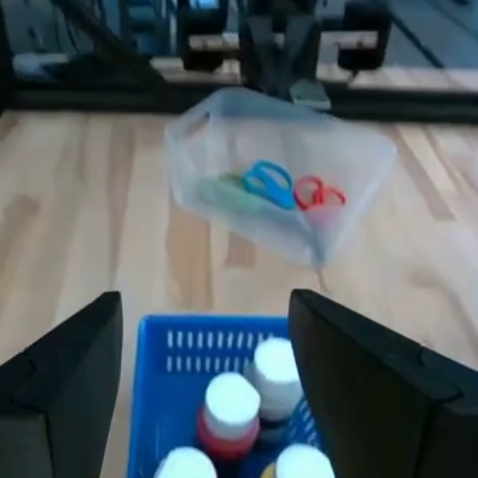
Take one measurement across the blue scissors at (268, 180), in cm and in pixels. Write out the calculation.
Physical size: about 5.4 cm
Edges: (248, 171), (292, 192)
Size in the image = sqrt((292 - 248)^2 + (192 - 171)^2) = 49 px
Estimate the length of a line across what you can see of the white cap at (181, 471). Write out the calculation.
Physical size: about 2.5 cm
Edges: (157, 471), (215, 471)
Size in the image = 215 - 157 = 58 px
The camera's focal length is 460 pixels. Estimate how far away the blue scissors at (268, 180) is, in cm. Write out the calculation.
Distance from the camera = focal length * physical size / size in the image = 460 * 5.4 / 49 = 50.7 cm
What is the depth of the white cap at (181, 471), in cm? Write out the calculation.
Distance from the camera = focal length * physical size / size in the image = 460 * 2.5 / 58 = 19.8 cm
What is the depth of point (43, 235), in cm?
45.6
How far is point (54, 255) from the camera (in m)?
0.44
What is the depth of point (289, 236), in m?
0.43
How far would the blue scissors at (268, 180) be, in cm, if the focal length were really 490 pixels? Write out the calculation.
Distance from the camera = focal length * physical size / size in the image = 490 * 5.4 / 49 = 54.0 cm
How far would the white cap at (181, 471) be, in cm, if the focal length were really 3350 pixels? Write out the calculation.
Distance from the camera = focal length * physical size / size in the image = 3350 * 2.5 / 58 = 144.4 cm
